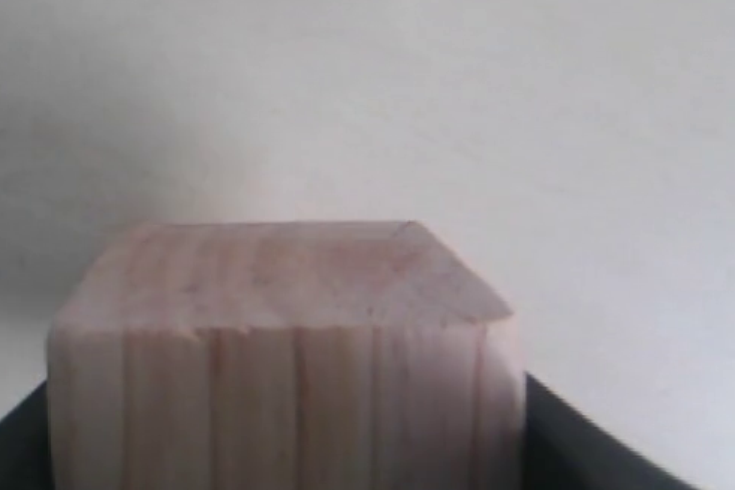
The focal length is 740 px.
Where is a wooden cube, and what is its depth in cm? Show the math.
Pixel: (286, 403)
Edge pixels: (50, 412), (523, 412)
Apparent size = 523 - 50 = 473 px
Physical size ≈ 5.8 cm
Depth = focal length * physical size / apparent size = 740 * 5.8 / 473 = 9.1 cm
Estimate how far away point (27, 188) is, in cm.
18.7
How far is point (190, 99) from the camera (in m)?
0.184
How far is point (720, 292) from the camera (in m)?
0.195
